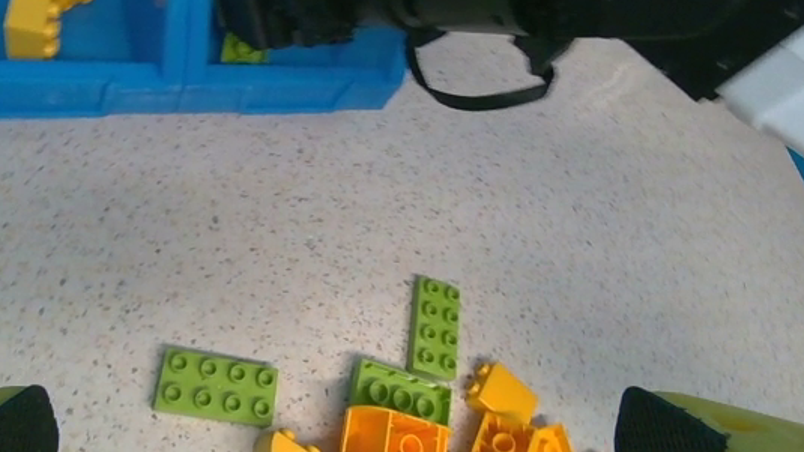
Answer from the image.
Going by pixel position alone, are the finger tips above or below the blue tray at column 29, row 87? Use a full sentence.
The finger tips appear below the blue tray at column 29, row 87 in the photo.
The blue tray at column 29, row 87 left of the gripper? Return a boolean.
true
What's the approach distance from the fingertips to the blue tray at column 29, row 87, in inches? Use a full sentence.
The gripper's remaining advance to be level with the blue tray at column 29, row 87 is 8.9 in.
